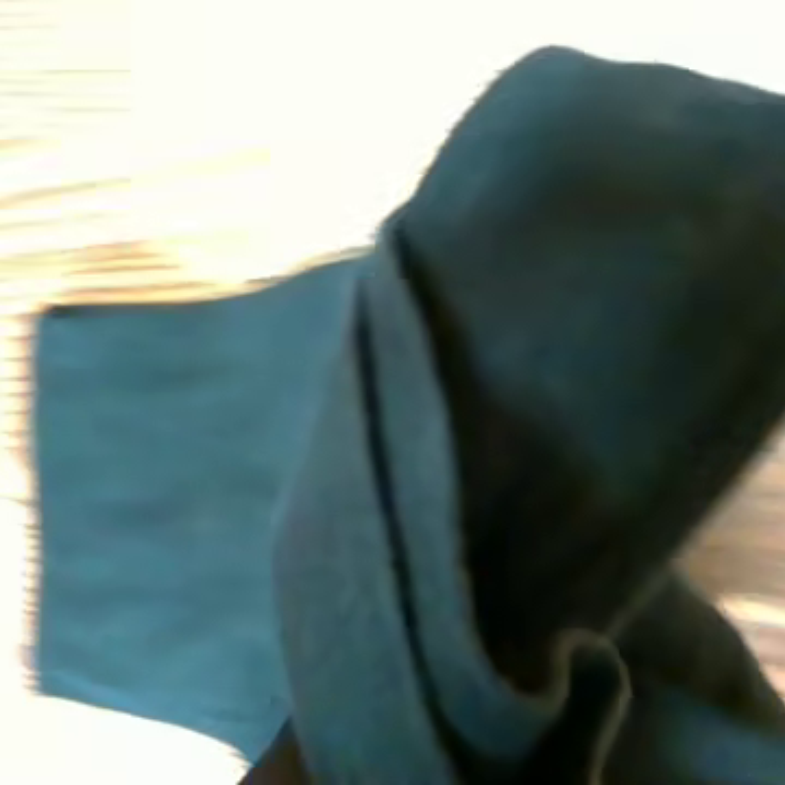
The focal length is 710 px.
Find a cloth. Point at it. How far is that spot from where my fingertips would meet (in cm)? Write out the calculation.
Where the fingertips would meet: pixel (402, 649), depth ≈ 9.5 cm
Cloth: pixel (504, 393), depth ≈ 17.1 cm
Ahead = object depth - fingertip depth = 17.1 - 9.5 = 7.6 cm
Right of the fingertips ≈ 2.5 cm
Down from the fingertips ≈ -3.4 cm
Distance = sqrt(ahead^2 + right^2 + down^2) = sqrt(7.6^2 + 2.5^2 + (-3.4)^2) = 8.7 cm
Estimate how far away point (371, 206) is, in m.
0.209
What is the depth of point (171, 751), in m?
0.263
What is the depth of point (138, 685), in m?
0.260
